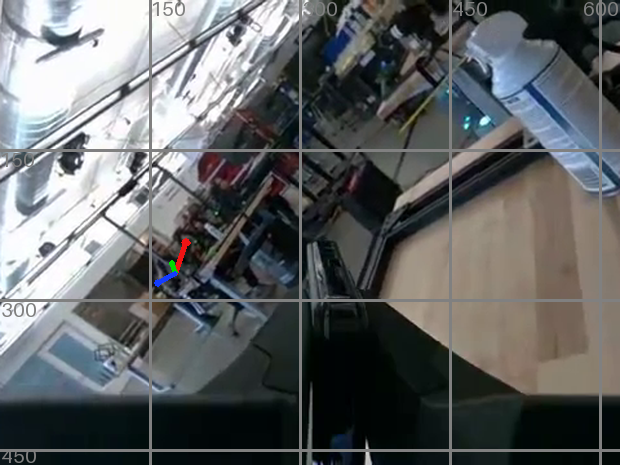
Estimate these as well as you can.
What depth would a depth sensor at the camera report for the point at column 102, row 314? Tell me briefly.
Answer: Depth: 4.3 metres.
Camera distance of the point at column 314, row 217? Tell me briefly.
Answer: Maybe 4.7 metres.
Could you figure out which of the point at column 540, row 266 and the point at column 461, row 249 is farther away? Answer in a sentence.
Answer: The point at column 461, row 249 sits farther back.
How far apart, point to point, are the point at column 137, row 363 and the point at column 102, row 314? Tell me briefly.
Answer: Estimated: 0.6 metres.
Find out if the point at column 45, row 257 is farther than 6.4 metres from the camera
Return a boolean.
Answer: false
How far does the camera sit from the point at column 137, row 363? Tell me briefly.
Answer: 4.3 metres from the camera.
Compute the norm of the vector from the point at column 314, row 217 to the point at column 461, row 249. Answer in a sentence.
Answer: They're about 4.1 metres apart.
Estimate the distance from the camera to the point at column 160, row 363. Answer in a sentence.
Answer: It's about 4.3 metres away.
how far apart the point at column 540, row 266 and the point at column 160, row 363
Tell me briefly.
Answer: Estimated: 4.5 metres.
